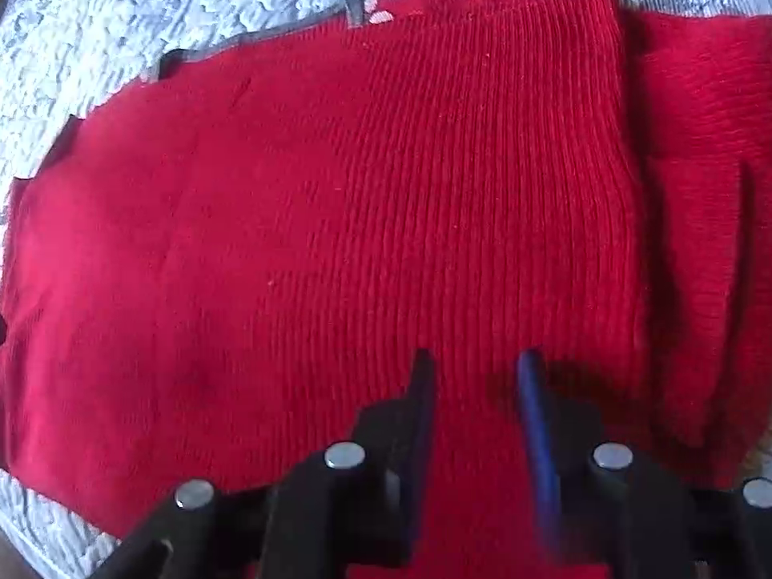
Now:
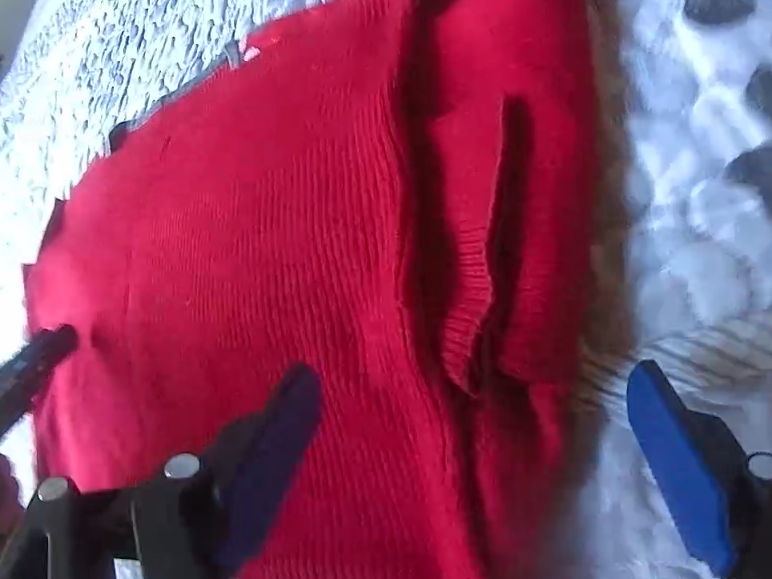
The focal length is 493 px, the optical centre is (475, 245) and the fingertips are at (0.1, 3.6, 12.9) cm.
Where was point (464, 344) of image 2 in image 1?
[691, 395]
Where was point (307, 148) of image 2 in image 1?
[479, 145]
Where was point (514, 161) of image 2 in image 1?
[745, 225]
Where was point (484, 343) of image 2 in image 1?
[712, 396]
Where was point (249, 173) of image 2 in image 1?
[380, 150]
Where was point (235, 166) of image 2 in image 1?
[356, 137]
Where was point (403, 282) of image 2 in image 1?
[638, 321]
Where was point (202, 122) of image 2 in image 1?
[300, 76]
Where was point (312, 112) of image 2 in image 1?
[487, 107]
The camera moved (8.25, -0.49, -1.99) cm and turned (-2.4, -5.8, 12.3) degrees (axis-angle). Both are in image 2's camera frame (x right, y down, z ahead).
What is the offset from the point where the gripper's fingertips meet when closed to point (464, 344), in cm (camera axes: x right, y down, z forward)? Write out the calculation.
In image 1: (691, 395)
Lens distortion: too large to triangulate
Estimated depth: about 14.1 cm
Right of the camera = (x - centre x) * depth / focal length = (464 - 475) * 14.1 / 493 = -0.3 cm
Down from the camera = (y - centre y) * depth / focal length = (344 - 245) * 14.1 / 493 = 2.8 cm
From the fingertips = (right, down, depth) - fingertips = (-0.3, 2.8, 14.1) - (0.1, 3.6, 12.9) = (-0.4, -0.8, 1.2) cm
Would closing now pinch that exact spot? maybe
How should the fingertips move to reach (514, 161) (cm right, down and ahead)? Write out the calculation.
In image 1: (745, 225)
Lens distortion: too large to triangulate
Estimated depth: about 14.9 cm
Right of the camera = (x - centre x) * depth / focal length = (514 - 475) * 14.9 / 493 = 1.2 cm
Down from the camera = (y - centre y) * depth / focal length = (161 - 245) * 14.9 / 493 = -2.5 cm
From the fingertips = (right, down, depth) - fingertips = (1.2, -2.5, 14.9) - (0.1, 3.6, 12.9) = (1.1, -6.1, 2.0) cm
Would closing now pinch that exact spot? no
